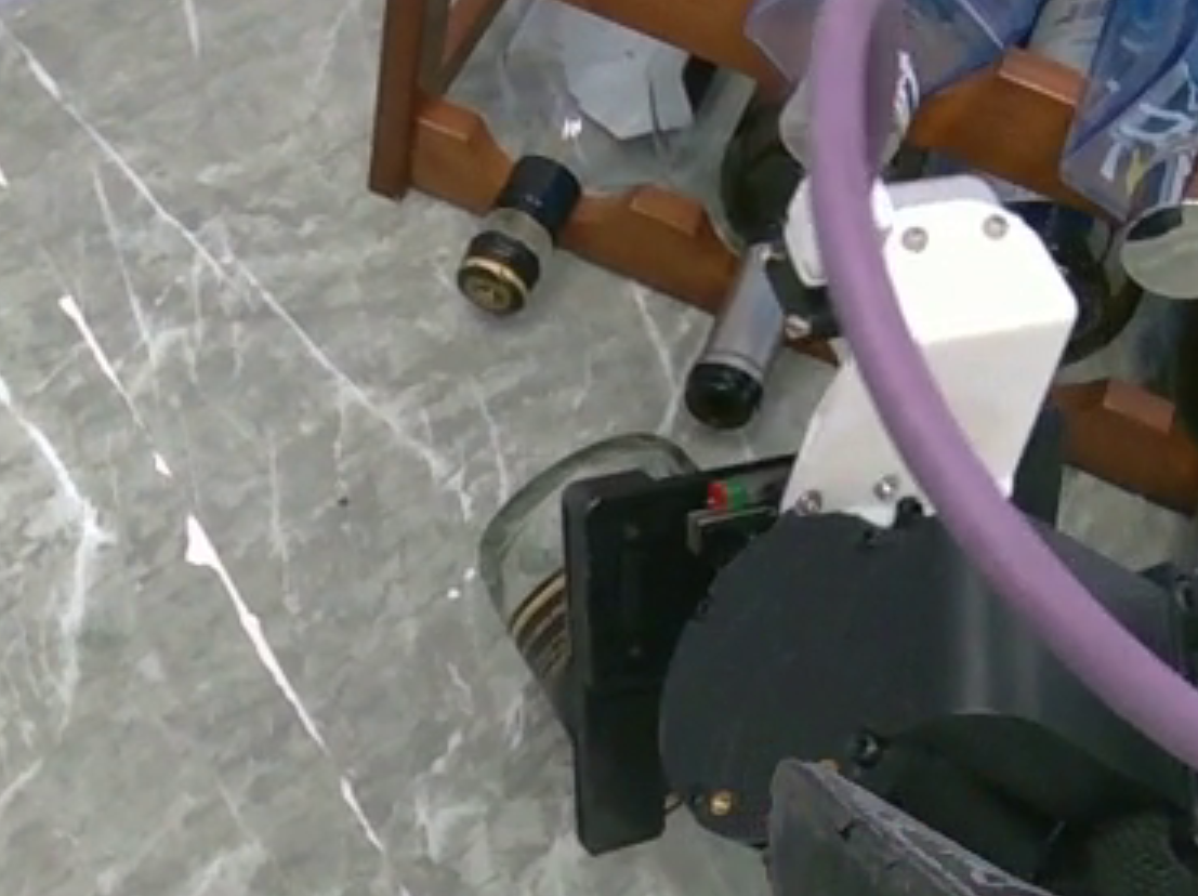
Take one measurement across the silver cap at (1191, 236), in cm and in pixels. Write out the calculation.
Actual size ≈ 4.0 cm
Endpoints: (1191, 147), (1191, 297)
Apparent size = 297 − 147 = 150 px
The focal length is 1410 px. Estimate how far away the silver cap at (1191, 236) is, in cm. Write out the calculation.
Depth = focal length × actual size / apparent size = 1410 × 4.0 / 150 = 37.6 cm
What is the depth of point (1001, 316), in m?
0.280
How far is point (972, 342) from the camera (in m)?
0.279
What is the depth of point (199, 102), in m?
0.597
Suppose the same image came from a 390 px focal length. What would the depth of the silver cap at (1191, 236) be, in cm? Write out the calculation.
Depth = focal length × actual size / apparent size = 390 × 4.0 / 150 = 10.4 cm
